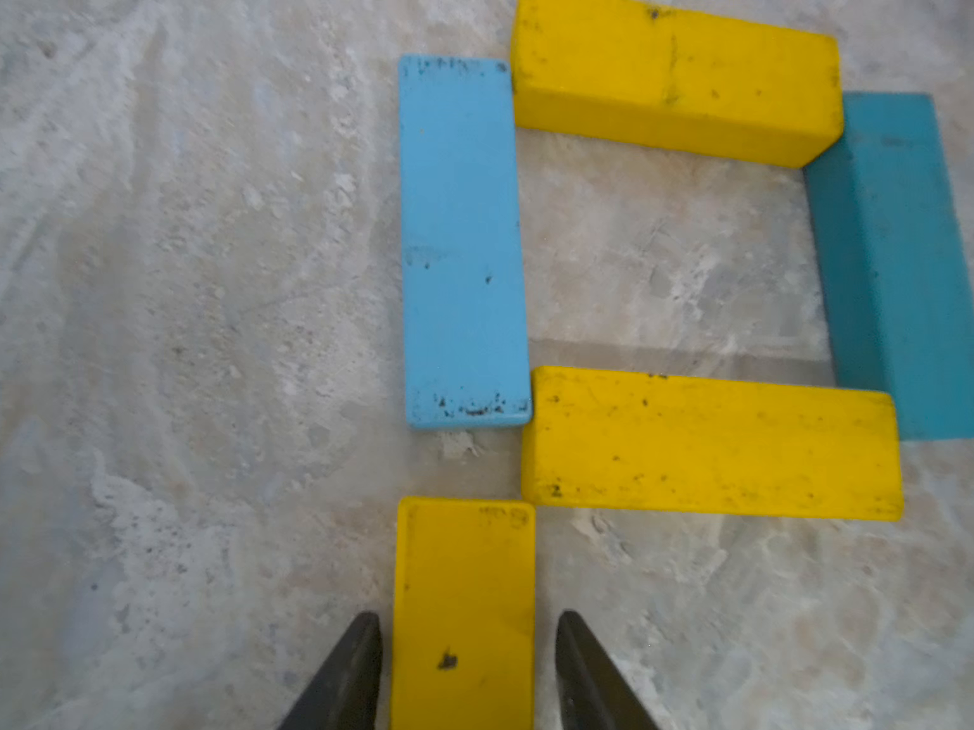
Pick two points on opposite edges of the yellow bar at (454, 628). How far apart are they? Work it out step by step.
Real size: about 2.9 cm
Endpoints: (393, 628), (532, 630)
Apparent size = sqrt((532 - 393)^2 + (630 - 628)^2) = 139 px
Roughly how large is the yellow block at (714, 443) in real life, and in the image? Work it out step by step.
Real size: about 9.2 cm
Endpoints: (523, 434), (899, 453)
Apparent size = sqrt((899 - 523)^2 + (453 - 434)^2) = 376 px
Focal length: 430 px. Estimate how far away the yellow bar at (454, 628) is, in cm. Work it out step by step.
Distance = focal length * real size / apparent size = 430 * 2.9 / 139 = 9.0 cm
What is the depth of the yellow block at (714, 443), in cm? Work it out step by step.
Distance = focal length * real size / apparent size = 430 * 9.2 / 376 = 10.5 cm
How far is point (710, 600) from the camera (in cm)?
10.9
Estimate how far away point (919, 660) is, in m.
0.112
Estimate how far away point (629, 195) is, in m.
0.123
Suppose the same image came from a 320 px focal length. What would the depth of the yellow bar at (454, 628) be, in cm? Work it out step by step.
Distance = focal length * real size / apparent size = 320 * 2.9 / 139 = 6.7 cm
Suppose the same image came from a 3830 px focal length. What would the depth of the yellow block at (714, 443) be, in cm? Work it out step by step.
Distance = focal length * real size / apparent size = 3830 * 9.2 / 376 = 93.7 cm
